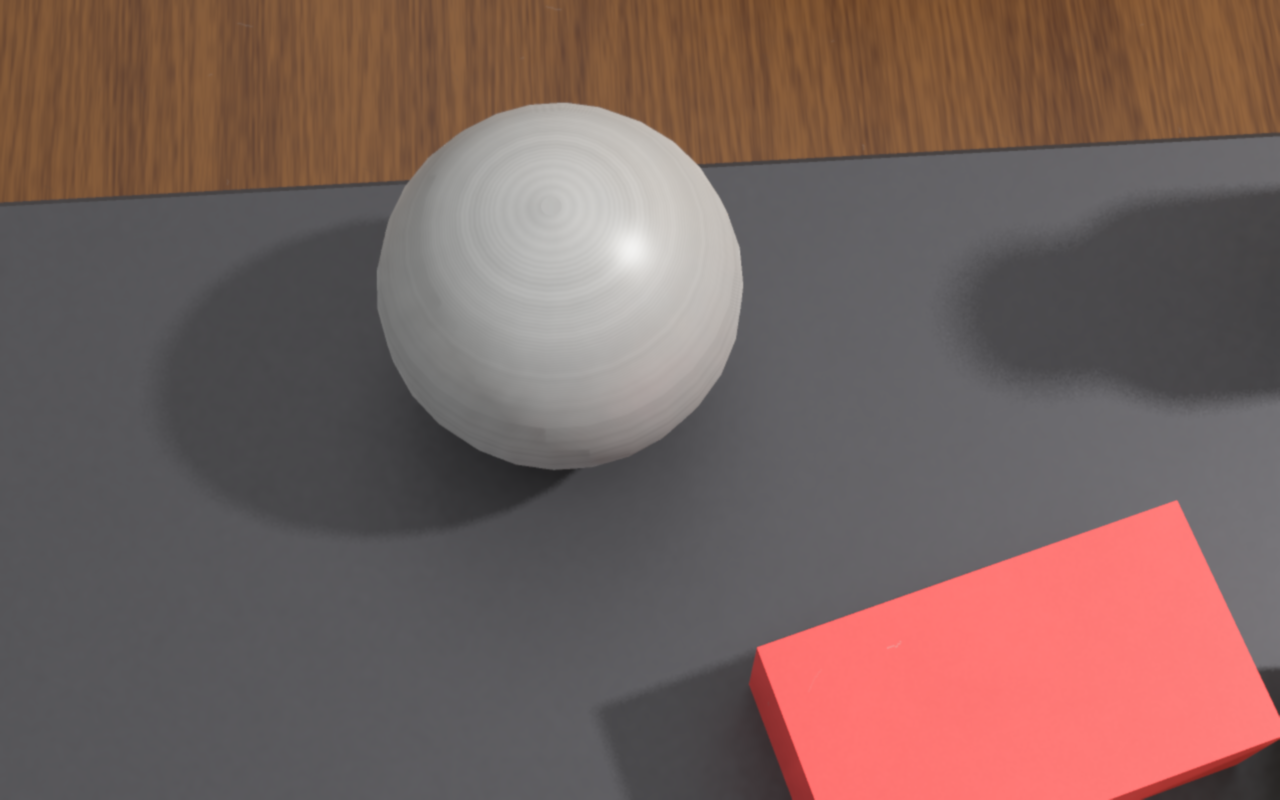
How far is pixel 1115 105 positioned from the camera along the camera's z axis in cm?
135.6

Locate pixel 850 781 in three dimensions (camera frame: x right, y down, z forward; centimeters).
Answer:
(3.5, 6.4, 32.3)

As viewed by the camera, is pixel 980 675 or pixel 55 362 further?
pixel 55 362

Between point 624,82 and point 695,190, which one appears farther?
point 624,82

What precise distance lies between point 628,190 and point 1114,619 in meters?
0.112

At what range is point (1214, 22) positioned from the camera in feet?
4.525

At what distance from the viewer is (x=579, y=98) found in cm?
136.1

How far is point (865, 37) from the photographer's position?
1377mm

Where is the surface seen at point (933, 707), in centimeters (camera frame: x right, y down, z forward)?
(5.0, 5.2, 32.8)

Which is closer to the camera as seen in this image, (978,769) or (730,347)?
(978,769)

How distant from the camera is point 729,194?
0.395 metres

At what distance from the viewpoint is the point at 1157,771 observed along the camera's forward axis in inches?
12.74

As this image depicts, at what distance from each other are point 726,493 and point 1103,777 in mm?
91

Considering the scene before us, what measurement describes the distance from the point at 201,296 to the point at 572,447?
97 mm

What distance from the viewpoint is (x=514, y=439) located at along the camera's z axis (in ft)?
1.099

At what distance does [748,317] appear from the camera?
1.265 ft

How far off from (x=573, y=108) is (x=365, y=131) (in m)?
1.039
